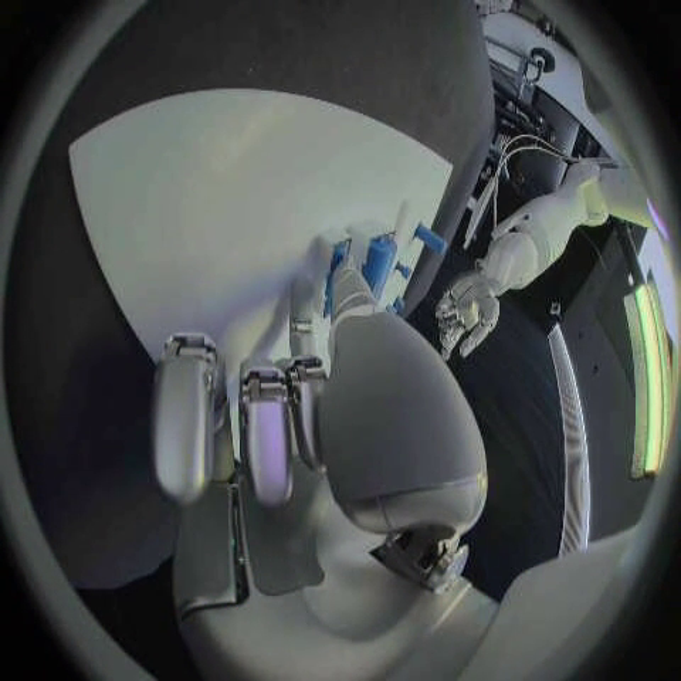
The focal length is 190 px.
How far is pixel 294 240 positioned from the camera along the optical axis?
0.108 m

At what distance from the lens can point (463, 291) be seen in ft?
1.107

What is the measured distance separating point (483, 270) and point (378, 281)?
0.322 meters

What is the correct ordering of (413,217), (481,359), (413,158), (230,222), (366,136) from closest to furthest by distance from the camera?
(230,222)
(366,136)
(413,158)
(413,217)
(481,359)

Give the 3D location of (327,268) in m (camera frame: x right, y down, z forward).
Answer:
(-0.007, -0.042, 0.138)

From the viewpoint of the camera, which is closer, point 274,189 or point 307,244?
point 274,189

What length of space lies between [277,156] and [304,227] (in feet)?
0.132

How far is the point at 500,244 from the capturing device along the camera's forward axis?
0.926 ft

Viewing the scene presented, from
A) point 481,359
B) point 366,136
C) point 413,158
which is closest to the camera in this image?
point 366,136

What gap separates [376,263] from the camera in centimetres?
14.5

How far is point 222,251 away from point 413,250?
295 millimetres

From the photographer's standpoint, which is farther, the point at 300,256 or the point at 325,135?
the point at 300,256

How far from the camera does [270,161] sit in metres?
0.071

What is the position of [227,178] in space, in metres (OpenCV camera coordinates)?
(-0.046, -0.054, 0.062)

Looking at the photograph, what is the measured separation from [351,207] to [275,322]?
0.088 meters

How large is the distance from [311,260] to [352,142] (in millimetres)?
70

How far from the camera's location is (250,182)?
70 mm

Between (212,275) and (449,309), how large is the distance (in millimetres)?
397

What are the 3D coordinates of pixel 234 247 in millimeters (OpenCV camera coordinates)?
(-50, -36, 82)

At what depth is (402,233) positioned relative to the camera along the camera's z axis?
223 millimetres

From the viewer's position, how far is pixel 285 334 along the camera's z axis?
153 millimetres

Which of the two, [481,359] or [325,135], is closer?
[325,135]

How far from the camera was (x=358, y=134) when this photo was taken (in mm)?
95
